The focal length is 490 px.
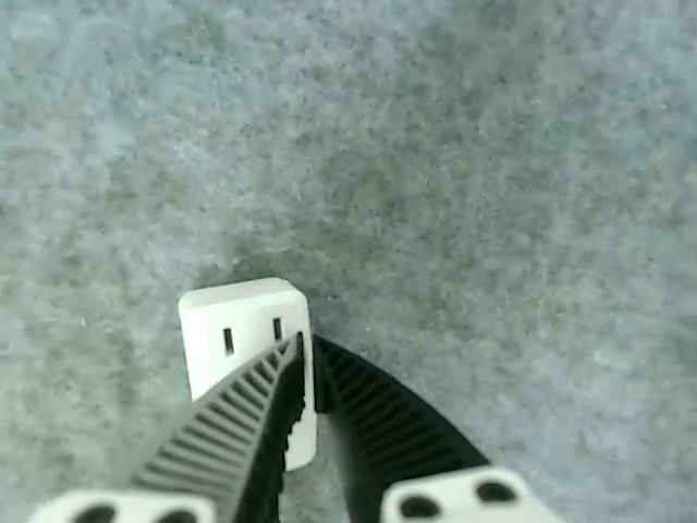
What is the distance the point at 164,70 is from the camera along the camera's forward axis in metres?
0.119

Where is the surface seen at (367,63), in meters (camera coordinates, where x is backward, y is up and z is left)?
(-0.124, 0.048, -0.007)

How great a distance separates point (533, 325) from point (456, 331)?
2.3cm

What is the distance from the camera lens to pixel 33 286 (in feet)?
0.413

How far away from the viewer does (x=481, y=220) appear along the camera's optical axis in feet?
0.448

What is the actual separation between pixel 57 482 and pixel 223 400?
77 millimetres

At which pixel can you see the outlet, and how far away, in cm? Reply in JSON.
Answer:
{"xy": [235, 316], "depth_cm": 11.5}

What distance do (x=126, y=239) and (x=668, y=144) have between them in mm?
148

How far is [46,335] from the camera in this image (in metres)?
0.129

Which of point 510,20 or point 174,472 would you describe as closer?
point 174,472

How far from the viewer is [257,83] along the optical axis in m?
0.122

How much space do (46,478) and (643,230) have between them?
0.182m

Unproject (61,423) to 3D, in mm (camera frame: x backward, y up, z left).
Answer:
(-135, -45, 75)

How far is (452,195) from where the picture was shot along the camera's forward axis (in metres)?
0.134

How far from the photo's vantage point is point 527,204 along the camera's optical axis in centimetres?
13.7

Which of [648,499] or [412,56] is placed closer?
[412,56]

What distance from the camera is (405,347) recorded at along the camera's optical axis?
142 millimetres

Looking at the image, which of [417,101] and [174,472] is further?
[417,101]
